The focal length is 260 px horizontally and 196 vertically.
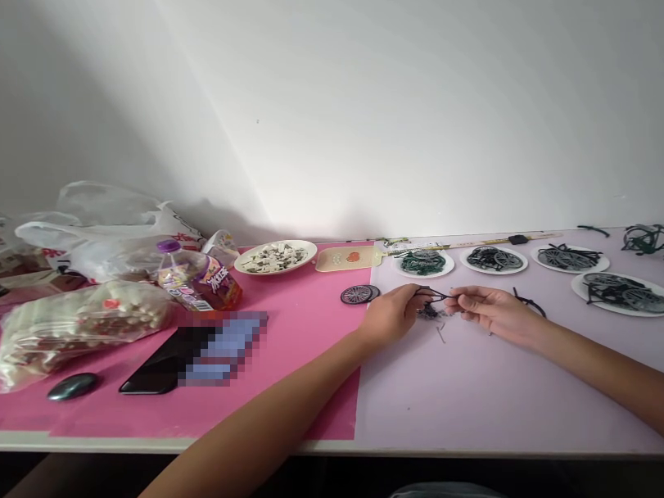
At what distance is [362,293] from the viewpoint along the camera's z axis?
0.52 m

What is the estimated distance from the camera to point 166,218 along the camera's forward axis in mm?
771

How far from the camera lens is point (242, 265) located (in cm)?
69.6

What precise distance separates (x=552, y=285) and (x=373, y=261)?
0.40m

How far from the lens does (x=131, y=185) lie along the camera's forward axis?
847 millimetres

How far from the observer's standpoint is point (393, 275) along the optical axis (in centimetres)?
57.0

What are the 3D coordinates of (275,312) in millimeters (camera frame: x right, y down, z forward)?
(-106, 170, 533)

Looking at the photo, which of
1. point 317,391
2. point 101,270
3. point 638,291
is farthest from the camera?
point 101,270

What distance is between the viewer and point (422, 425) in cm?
27.0

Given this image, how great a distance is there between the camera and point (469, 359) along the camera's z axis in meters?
0.33

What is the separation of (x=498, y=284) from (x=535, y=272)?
0.10 metres

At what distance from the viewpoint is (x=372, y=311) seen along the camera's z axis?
370 mm

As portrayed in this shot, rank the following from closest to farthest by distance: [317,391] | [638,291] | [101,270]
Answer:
[317,391], [638,291], [101,270]

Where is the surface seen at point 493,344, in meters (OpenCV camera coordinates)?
(0.246, 0.195, 0.342)

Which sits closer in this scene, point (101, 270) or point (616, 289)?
point (616, 289)

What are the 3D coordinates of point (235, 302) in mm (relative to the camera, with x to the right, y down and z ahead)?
(-193, 152, 577)

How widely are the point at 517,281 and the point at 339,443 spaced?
468mm

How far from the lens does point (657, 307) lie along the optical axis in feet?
1.08

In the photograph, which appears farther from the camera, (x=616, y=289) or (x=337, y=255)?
(x=337, y=255)

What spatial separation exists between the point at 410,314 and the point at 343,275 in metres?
0.28

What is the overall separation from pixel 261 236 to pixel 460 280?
62.7cm

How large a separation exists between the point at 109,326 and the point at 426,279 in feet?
1.93
